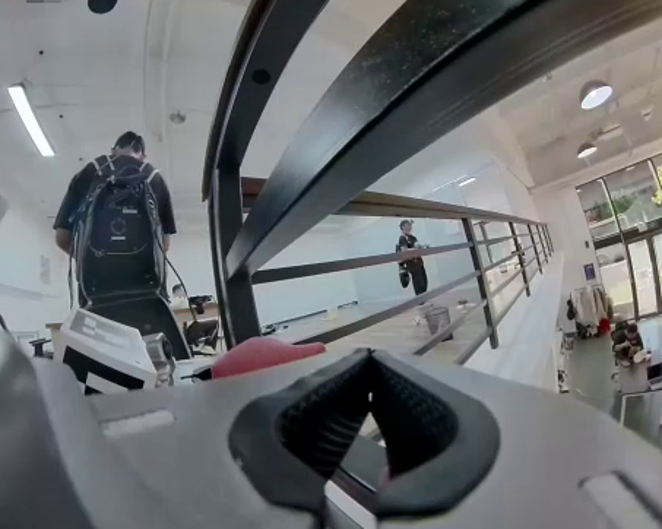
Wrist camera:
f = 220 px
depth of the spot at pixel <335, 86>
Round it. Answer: Approximately 7 centimeters.
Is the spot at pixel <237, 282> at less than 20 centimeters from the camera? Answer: No.
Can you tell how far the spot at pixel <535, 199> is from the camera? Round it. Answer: Approximately 441 centimeters.
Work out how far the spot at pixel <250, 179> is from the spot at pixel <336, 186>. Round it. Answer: Approximately 48 centimeters.
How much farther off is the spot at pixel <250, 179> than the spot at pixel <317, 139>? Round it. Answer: Approximately 42 centimeters.
